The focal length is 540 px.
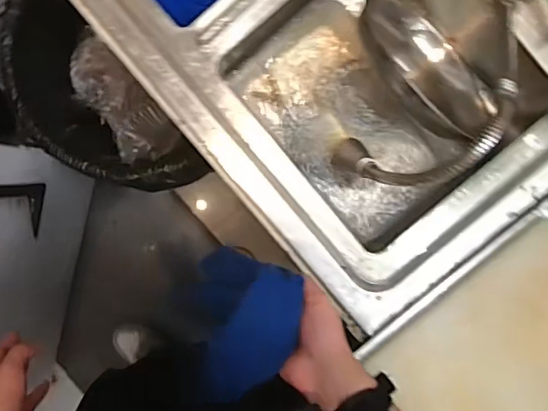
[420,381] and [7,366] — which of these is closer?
[7,366]

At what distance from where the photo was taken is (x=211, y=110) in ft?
2.205

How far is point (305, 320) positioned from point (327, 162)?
0.277 meters

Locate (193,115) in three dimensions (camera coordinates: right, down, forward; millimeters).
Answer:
(-105, -114, 675)

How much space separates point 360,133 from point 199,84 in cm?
23.7

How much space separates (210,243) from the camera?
1519 millimetres

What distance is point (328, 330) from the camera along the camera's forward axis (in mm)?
523

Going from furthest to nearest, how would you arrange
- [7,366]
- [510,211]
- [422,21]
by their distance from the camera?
[422,21] > [510,211] > [7,366]

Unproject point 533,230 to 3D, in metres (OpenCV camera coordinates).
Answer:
(0.320, 0.031, 0.711)

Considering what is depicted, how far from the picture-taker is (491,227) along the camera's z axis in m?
0.709

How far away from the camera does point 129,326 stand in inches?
56.24

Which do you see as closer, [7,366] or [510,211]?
[7,366]

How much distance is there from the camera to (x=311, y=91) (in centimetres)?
75.1

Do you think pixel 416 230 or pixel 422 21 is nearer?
pixel 416 230

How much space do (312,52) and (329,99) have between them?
70 millimetres

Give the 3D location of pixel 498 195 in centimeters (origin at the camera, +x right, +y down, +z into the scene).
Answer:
(27.5, -1.3, 70.3)

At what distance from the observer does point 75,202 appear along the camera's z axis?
124.8 cm

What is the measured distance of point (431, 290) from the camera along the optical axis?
70.3 centimetres

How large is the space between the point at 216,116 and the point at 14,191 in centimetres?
39.9

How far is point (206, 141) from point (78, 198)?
68.8 cm

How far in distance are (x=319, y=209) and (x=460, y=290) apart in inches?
8.14

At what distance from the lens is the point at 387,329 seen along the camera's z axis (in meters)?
0.702

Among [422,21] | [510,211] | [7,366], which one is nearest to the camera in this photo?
[7,366]
